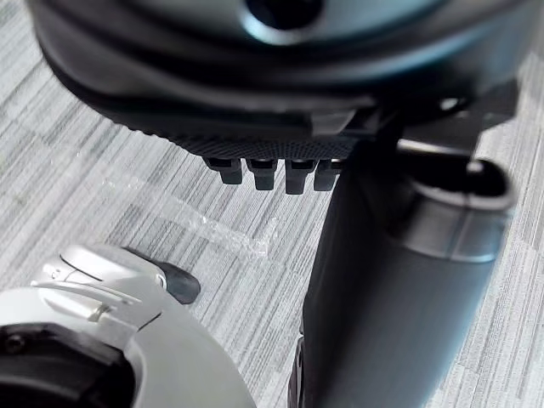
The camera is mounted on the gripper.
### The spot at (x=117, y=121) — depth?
52 mm.

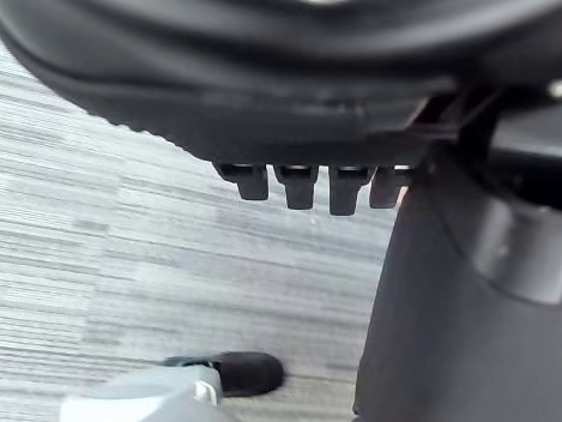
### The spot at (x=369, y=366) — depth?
65 mm.

